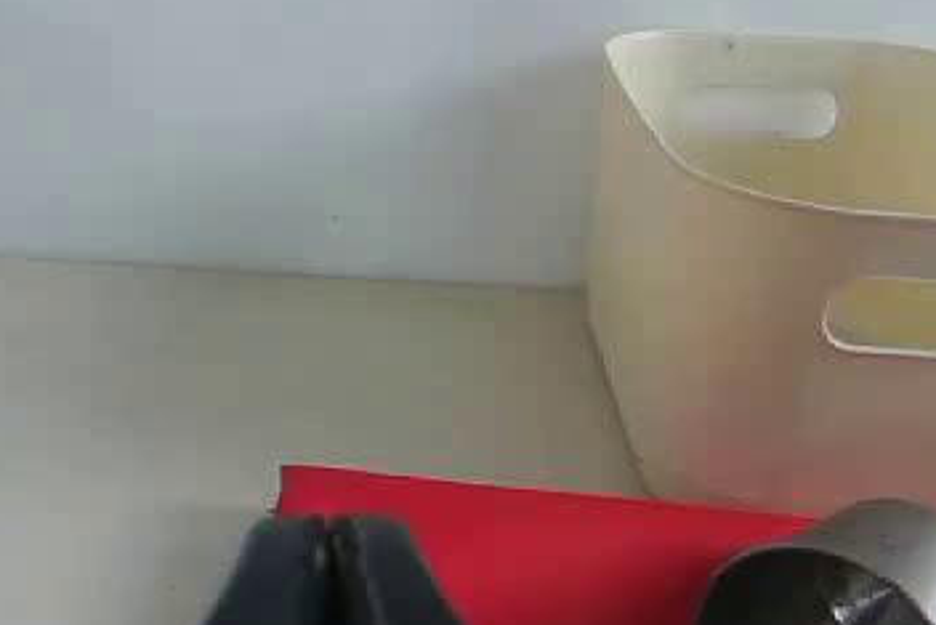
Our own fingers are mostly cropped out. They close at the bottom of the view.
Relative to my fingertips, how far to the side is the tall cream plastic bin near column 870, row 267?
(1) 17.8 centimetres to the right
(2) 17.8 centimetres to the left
(1)
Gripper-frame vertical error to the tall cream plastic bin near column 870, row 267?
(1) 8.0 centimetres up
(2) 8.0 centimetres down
(2)
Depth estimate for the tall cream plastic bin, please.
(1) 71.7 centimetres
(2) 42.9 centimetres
(2)
